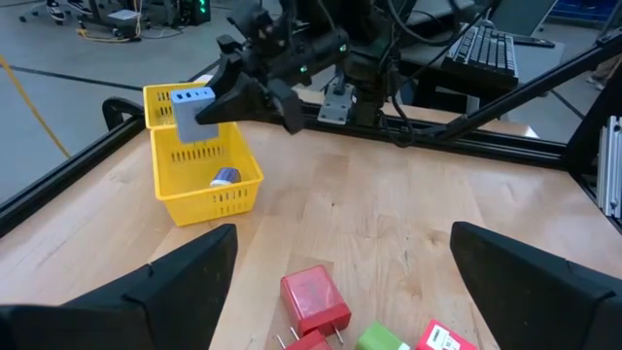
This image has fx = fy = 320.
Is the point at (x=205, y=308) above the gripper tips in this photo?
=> No.
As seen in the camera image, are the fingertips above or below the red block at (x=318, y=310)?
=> The fingertips appear above the red block at (x=318, y=310) in the camera image.
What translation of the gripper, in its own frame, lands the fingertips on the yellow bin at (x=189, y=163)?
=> You'd move 7.5 inches to the left, 3.1 inches down and 13.2 inches forward.
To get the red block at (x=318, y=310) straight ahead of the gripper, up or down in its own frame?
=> In the gripper frame, the vertical direction toward the red block at (x=318, y=310) is down.
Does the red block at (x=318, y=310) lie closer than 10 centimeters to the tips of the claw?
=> no
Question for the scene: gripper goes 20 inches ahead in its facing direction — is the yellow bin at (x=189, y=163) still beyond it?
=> no
